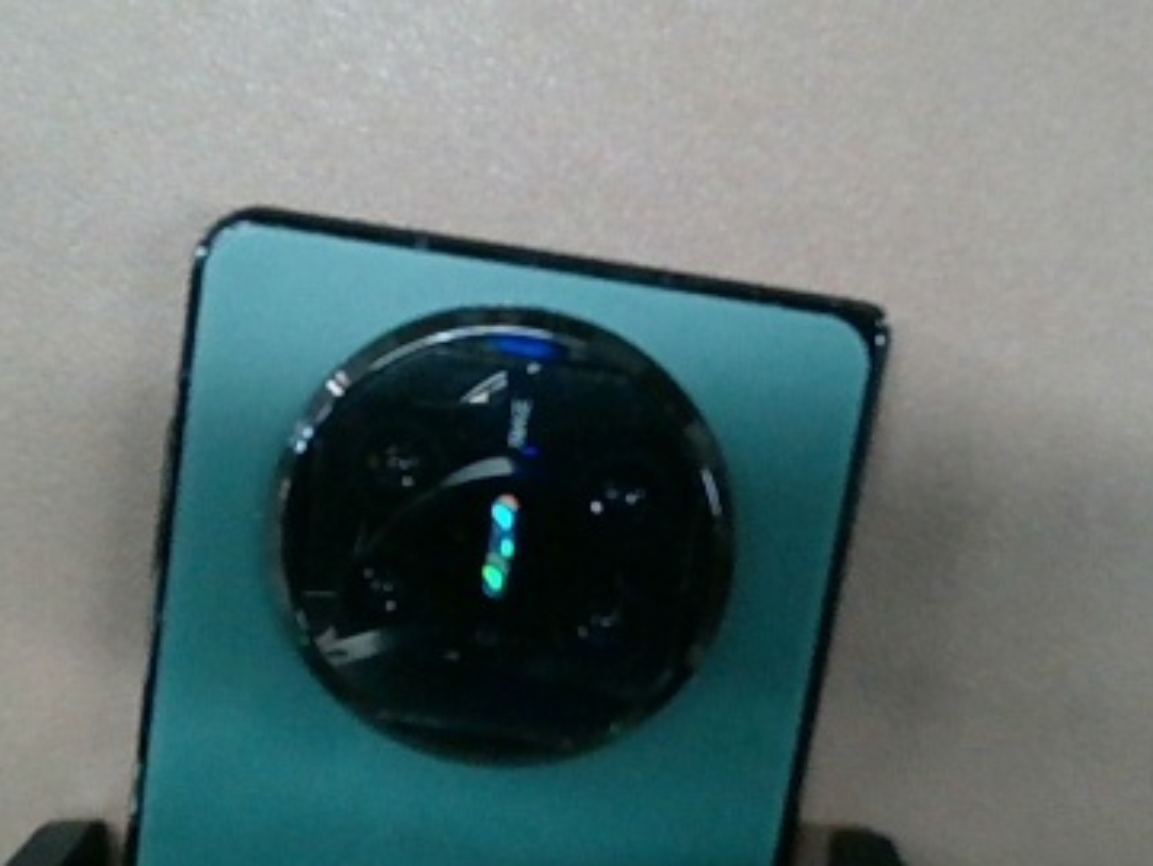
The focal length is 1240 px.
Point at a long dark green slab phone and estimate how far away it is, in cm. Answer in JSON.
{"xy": [506, 522], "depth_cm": 12.2}
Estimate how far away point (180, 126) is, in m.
0.133
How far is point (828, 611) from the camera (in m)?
0.130
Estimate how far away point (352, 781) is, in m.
0.130
